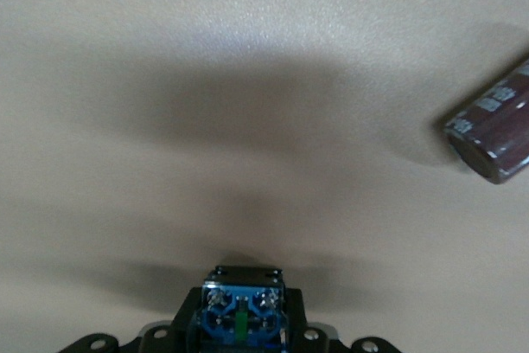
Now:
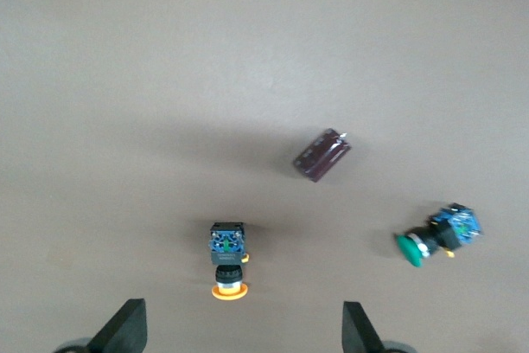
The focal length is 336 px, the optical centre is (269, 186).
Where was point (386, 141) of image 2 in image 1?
out of view
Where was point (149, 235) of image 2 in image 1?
[68, 271]
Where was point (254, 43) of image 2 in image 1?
out of view
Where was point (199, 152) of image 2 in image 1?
[184, 81]
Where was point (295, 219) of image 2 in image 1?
[404, 259]
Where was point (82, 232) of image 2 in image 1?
out of view
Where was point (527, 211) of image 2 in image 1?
out of view
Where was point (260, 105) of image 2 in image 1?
out of view
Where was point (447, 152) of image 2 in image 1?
out of view
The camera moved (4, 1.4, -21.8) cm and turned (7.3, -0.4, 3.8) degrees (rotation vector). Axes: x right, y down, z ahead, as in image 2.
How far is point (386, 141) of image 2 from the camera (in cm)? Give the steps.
Match in image 1: out of view, so can't triangulate
Depth: about 35.1 cm
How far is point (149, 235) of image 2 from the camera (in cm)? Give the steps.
Match in image 1: (68, 271)
Lens distortion: small
Without the rotation = (68, 271) rotated by (-7.3, 0.4, -3.8) degrees = (70, 332)
Shift in y = 332 - 235 = 97 px
Pixels from centre = 332 - 186 = 146 px
Depth = (focal length * move down - pixels from centre * move ahead) / shift = (336 * 1.4 - 146 * (-21.8)) / 97 = (470.4 - (-3182.8)) / 97 = 3653.2 / 97 = 37.7 cm
